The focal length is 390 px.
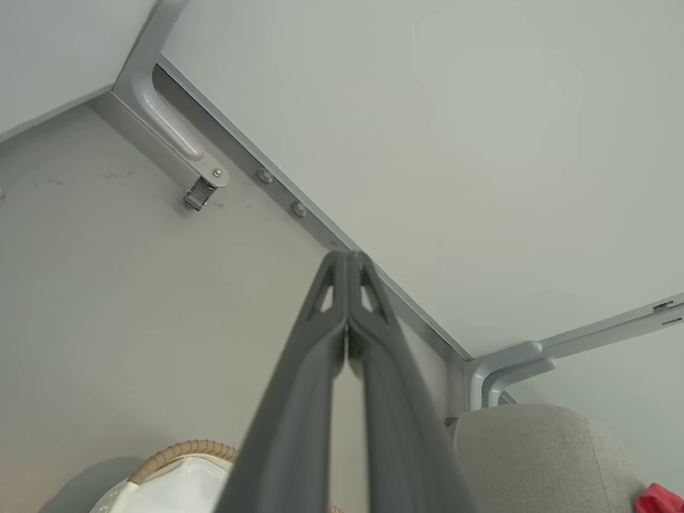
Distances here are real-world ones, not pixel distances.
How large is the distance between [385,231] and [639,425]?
2.775 feet

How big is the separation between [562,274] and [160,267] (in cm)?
69.8

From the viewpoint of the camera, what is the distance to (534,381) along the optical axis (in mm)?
945

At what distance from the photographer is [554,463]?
0.549 m

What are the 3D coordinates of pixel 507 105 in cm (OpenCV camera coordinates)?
(24.2, -22.1, 54.8)

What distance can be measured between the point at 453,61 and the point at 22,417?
664mm

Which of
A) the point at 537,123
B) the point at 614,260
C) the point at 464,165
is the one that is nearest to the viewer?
the point at 537,123

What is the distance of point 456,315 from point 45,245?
2.459 ft

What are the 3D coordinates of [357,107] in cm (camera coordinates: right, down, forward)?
(2.5, -23.7, 59.5)

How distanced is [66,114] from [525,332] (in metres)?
0.935

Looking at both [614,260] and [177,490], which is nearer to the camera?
[177,490]

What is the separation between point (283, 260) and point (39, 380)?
41.3cm

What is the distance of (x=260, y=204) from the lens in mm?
745

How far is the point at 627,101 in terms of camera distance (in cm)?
51.0

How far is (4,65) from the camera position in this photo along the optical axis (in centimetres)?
30.4

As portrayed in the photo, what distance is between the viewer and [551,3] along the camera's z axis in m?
0.455

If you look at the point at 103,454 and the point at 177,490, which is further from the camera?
the point at 103,454

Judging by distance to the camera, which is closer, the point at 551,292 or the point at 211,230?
the point at 211,230

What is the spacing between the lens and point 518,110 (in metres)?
0.549

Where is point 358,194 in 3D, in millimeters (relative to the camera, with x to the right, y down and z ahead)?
(33, -115, 702)

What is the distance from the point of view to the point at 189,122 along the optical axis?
698 millimetres

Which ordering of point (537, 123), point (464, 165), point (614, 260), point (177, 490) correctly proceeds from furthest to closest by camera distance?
point (614, 260) > point (464, 165) > point (537, 123) > point (177, 490)

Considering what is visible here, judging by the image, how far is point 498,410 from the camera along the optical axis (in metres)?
0.676
